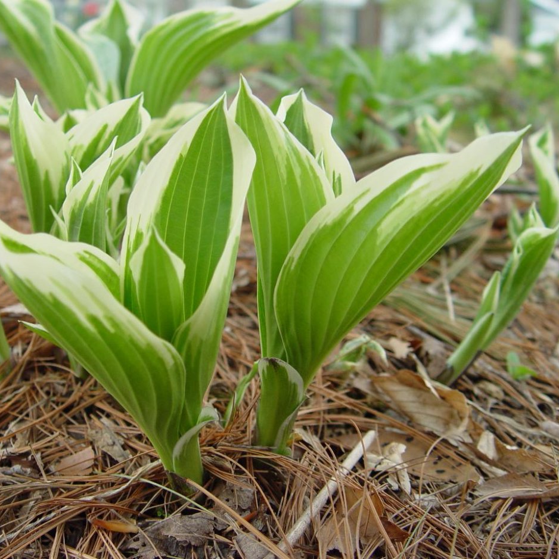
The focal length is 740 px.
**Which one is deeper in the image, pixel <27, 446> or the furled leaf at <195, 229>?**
Pixel <27, 446> is the more distant one.

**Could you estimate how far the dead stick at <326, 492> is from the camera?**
The depth is 31.0 centimetres.

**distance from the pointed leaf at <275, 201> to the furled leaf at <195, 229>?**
It's about 3.2 centimetres.

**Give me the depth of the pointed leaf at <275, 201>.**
Its depth is about 27.5 centimetres.

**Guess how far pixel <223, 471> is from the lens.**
Estimated at 31.9 centimetres.

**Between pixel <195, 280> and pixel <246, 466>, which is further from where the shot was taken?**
pixel <246, 466>

